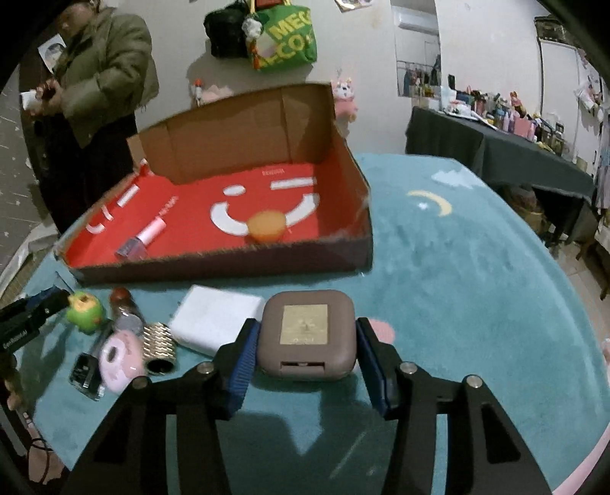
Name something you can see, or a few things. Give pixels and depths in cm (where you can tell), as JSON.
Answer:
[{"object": "green toy fruit", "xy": [86, 310]}, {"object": "red-brown cap", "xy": [122, 301], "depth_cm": 15.5}, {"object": "brown square case", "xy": [307, 339], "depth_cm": 10.3}, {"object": "green jacket", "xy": [103, 72]}, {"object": "dark glass bottle", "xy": [86, 373]}, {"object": "white charger block", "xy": [214, 316], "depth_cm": 13.8}]

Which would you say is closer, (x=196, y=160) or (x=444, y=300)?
(x=444, y=300)

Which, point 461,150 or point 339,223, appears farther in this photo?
point 461,150

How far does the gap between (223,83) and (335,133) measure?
1196 mm

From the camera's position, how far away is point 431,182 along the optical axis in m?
0.30

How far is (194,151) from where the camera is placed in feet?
1.13

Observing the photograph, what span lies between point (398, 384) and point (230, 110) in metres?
0.40

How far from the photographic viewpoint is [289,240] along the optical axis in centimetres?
22.0

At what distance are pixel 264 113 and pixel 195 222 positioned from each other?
0.669 feet

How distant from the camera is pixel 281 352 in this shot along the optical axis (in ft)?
0.33

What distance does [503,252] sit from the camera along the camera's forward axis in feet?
0.59

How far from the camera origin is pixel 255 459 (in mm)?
91

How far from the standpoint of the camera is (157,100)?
0.96 metres

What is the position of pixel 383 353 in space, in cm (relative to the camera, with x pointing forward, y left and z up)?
(8.6, -3.1, -3.6)

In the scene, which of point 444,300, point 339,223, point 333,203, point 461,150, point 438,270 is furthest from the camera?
point 461,150

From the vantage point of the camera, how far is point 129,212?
291mm

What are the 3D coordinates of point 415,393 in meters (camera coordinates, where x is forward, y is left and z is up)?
(0.061, -0.036, -0.042)

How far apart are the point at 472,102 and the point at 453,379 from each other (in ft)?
4.88
